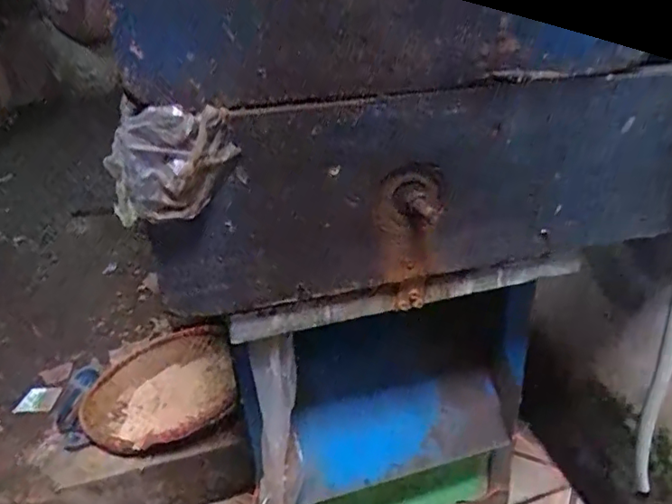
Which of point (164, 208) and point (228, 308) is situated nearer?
point (164, 208)

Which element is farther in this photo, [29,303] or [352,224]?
[29,303]

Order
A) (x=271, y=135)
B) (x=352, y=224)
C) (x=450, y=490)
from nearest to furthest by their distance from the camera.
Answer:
(x=271, y=135) < (x=352, y=224) < (x=450, y=490)

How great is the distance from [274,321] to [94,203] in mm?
1751

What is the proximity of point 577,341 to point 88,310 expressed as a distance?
1.374 meters

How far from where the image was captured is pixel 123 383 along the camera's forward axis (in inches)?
50.56

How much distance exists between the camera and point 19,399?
131.1 centimetres

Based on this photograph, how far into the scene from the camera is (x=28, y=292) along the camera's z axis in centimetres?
173.7

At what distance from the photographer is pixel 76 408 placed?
123.7cm

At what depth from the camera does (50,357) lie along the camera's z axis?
1.417 meters

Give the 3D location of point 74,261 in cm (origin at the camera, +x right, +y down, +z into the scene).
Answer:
(-87.3, 3.2, 184.3)

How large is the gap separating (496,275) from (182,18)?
0.390 metres

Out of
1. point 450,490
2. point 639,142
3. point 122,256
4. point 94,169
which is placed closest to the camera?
point 639,142

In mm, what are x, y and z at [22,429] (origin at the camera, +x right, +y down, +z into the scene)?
(-685, 387, 1205)

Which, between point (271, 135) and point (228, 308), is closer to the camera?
point (271, 135)

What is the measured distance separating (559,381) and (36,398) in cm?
116.0

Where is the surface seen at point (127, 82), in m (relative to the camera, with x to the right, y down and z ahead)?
(-0.158, -0.128, 0.418)

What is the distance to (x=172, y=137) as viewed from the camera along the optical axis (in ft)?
1.388

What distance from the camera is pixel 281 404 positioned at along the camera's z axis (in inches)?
24.35

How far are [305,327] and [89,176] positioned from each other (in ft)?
5.937

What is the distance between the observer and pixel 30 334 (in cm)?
146.7

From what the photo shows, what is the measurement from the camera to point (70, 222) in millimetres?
2002

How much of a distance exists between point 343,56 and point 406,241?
184 mm
